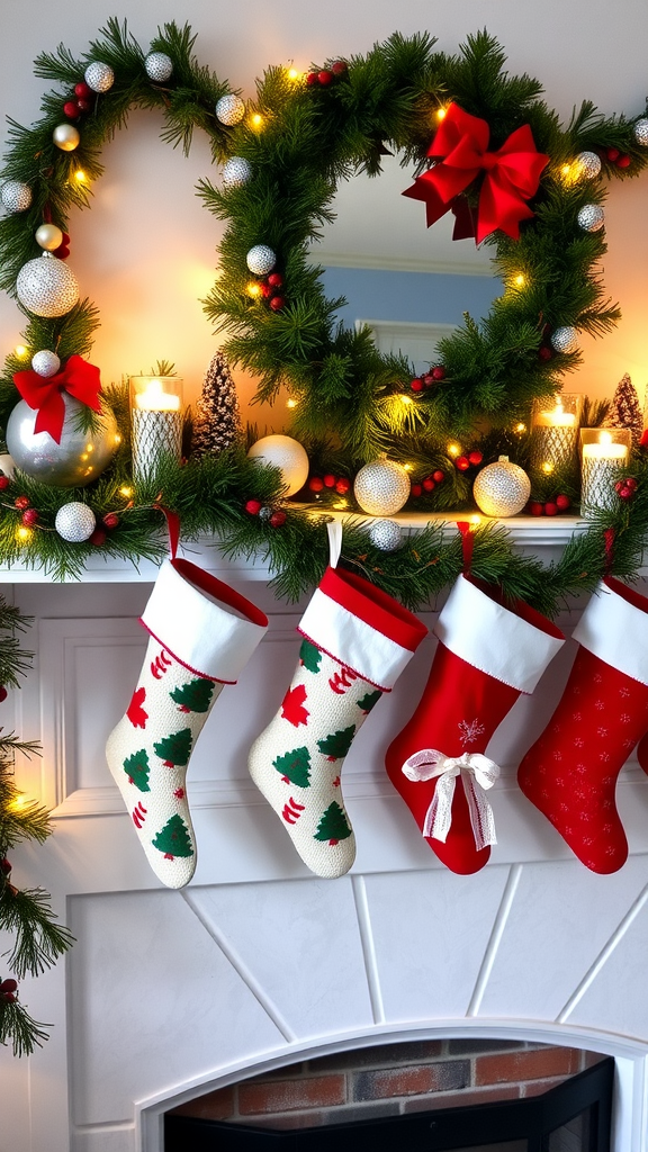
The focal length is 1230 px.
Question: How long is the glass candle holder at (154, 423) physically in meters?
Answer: 0.14 metres

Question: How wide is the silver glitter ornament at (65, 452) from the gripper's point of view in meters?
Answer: 0.15 metres

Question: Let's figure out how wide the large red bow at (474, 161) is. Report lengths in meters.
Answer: 0.19 metres

